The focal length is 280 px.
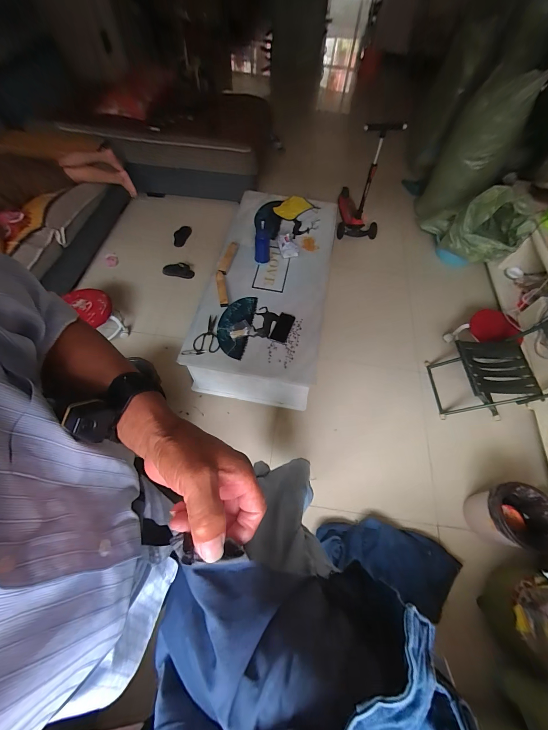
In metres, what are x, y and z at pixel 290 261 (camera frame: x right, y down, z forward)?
(0.093, -0.568, 1.561)

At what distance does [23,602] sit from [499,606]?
168.4 cm

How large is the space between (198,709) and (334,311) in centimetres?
154.8

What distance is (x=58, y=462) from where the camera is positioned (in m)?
0.255

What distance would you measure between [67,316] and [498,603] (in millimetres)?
1781

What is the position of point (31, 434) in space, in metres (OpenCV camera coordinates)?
(-0.198, 0.057, 0.232)

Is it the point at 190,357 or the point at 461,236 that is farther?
the point at 461,236

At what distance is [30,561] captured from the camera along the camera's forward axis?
0.207 m

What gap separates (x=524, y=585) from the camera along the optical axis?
3.428ft

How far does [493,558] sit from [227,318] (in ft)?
5.215

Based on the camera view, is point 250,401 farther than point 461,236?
No

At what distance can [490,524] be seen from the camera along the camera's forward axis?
1.285 metres

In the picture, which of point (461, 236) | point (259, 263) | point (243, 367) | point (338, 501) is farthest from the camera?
point (461, 236)

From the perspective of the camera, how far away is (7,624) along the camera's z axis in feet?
0.630

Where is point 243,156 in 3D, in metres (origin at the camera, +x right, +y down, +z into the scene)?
(-0.222, -1.521, 2.070)

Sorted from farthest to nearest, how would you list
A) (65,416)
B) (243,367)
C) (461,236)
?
1. (461,236)
2. (243,367)
3. (65,416)

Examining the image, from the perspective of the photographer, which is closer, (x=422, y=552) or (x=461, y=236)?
(x=422, y=552)

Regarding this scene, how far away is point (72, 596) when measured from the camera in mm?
233

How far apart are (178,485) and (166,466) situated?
0.77 inches

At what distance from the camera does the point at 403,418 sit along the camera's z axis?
1638mm

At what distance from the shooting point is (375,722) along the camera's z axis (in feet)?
0.532

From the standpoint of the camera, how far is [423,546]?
126.7cm

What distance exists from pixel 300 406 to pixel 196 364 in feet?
1.840
